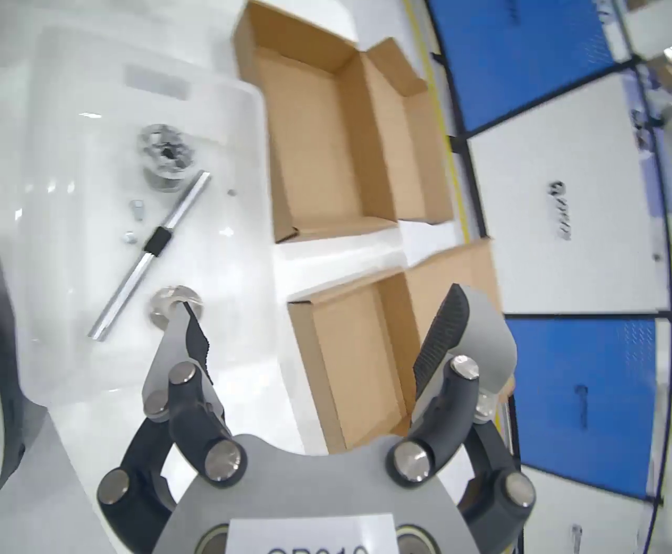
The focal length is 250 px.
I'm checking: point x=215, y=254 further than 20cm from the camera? Yes
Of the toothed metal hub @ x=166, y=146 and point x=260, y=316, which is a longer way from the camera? point x=260, y=316
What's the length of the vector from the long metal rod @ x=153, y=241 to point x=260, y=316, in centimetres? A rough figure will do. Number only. 16
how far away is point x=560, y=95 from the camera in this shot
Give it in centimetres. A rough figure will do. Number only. 159
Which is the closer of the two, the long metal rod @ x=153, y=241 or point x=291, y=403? long metal rod @ x=153, y=241
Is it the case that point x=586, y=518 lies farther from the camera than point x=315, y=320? Yes
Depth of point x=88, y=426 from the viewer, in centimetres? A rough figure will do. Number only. 24
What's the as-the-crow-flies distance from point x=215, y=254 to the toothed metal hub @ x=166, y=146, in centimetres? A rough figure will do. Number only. 13
